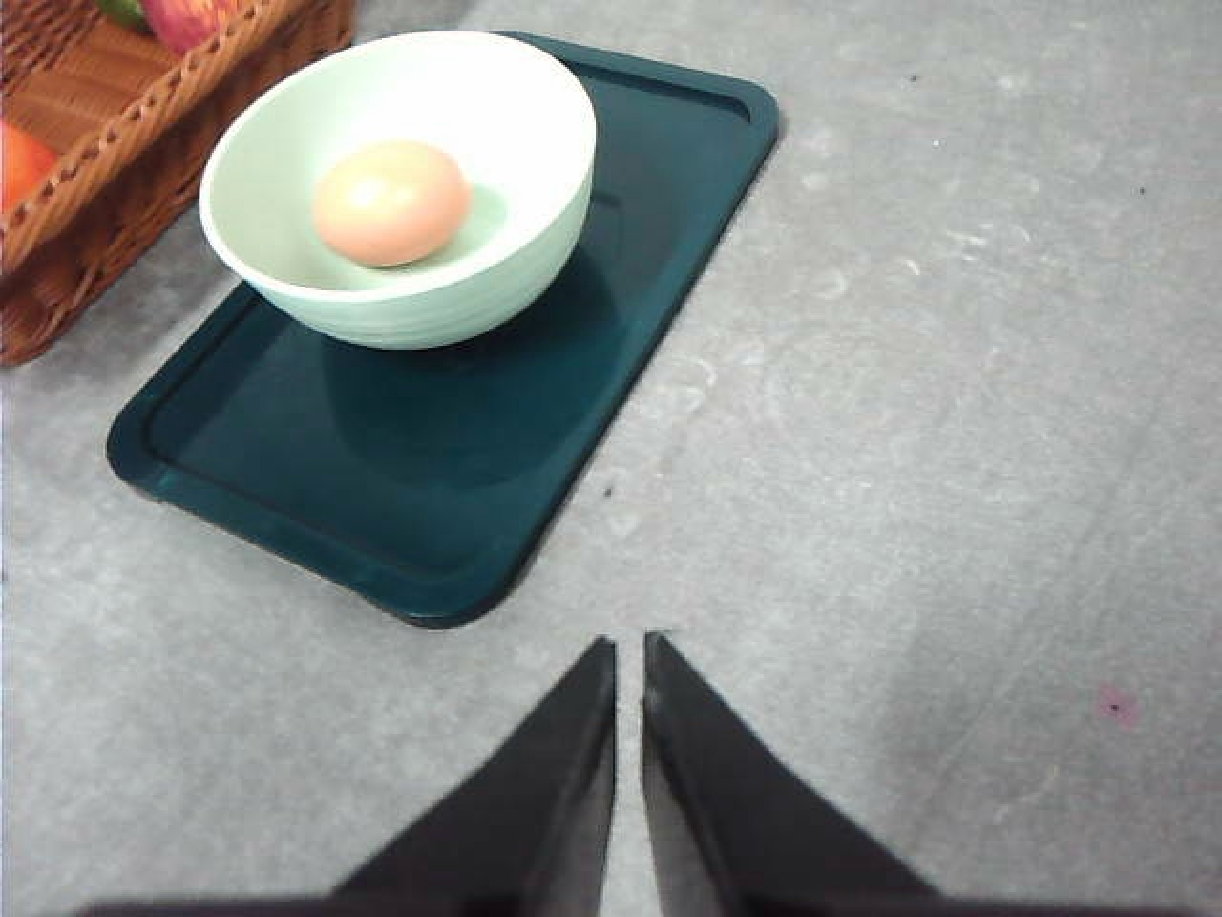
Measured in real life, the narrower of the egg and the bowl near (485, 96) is the egg.
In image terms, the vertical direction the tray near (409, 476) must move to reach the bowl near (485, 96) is up.
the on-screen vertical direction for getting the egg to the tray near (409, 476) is down
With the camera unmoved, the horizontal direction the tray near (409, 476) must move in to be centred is right.
